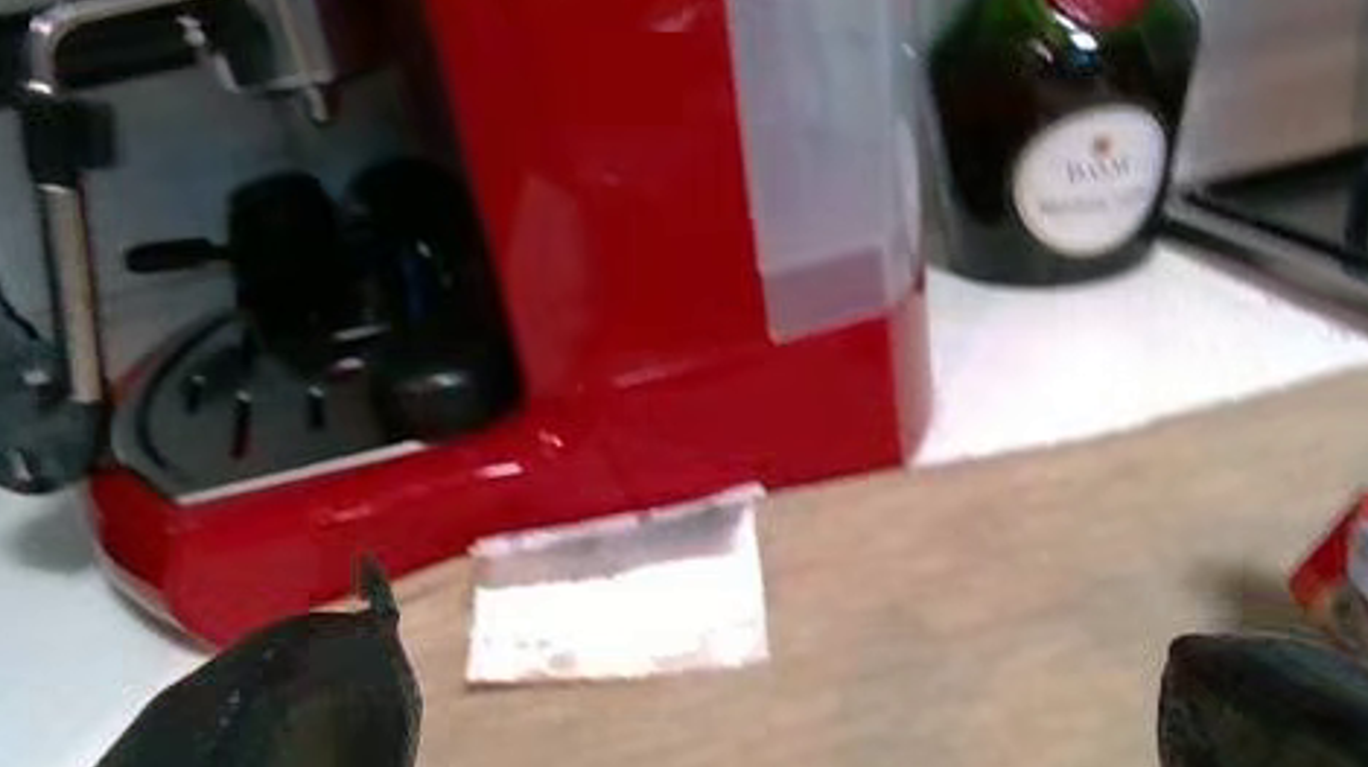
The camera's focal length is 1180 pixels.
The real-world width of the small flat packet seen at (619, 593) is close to 74 millimeters.
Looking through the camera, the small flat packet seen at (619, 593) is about 300 millimeters away.
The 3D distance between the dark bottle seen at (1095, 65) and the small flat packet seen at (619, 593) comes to 270 millimeters.
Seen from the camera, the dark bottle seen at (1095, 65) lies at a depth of 413 millimeters.
